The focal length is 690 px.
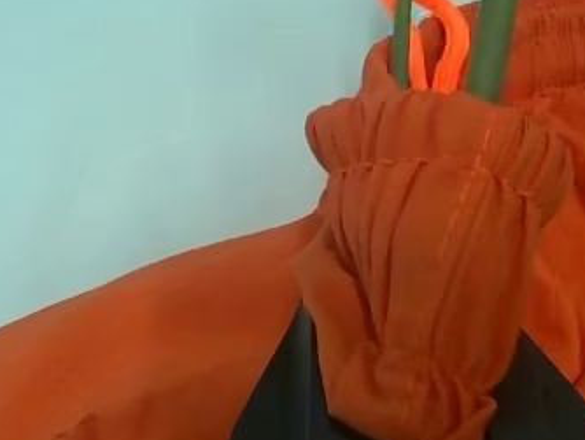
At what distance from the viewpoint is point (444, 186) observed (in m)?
0.07

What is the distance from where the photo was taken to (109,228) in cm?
24.8

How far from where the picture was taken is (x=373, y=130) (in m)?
0.07

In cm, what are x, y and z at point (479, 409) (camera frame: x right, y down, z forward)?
(1.7, 1.7, 6.3)

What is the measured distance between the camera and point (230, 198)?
0.783 feet

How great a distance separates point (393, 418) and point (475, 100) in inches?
1.29

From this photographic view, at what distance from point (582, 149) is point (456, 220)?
11.9 cm

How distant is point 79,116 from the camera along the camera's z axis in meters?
0.29

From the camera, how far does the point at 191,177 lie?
0.25 metres

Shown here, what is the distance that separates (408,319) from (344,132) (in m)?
0.02

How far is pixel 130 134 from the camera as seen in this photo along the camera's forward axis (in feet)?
0.90

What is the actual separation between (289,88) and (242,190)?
49 mm

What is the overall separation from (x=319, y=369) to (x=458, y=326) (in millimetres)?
14

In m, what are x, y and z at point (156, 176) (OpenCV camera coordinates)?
(-0.049, -0.016, 0.257)

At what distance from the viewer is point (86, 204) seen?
0.848 feet

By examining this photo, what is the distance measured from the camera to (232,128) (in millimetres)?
259

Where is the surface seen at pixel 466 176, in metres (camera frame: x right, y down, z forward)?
(0.017, -0.004, 0.067)
